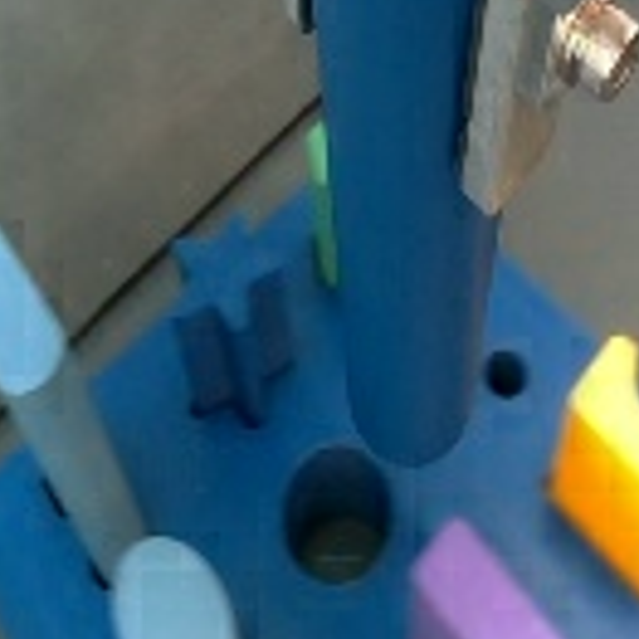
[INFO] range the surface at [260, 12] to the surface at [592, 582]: 30 centimeters
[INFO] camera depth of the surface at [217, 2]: 43 centimeters
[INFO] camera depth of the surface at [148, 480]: 31 centimeters
